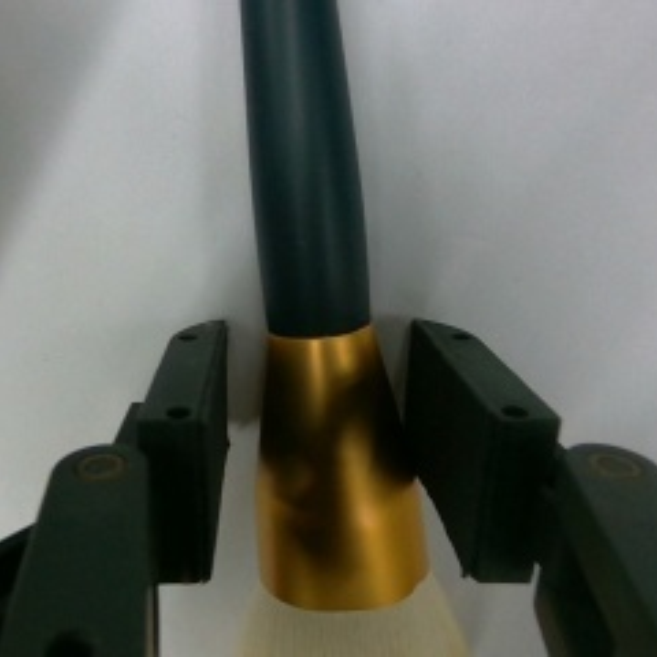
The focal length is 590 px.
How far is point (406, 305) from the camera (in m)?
0.106
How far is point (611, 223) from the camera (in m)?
0.100
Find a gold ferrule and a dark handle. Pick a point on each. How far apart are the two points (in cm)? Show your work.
Gold ferrule: pixel (335, 464), depth ≈ 8.2 cm
Dark handle: pixel (305, 165), depth ≈ 7.8 cm
Gap in the image plane ≈ 4.0 cm
Depth gap = 8.2 − 7.8 = 0.4 cm
Straight-line distance = √(gap in the image plane² + depth gap²) = √(4.0² + 0.4²) = 4.0 cm
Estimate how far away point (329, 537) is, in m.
0.082
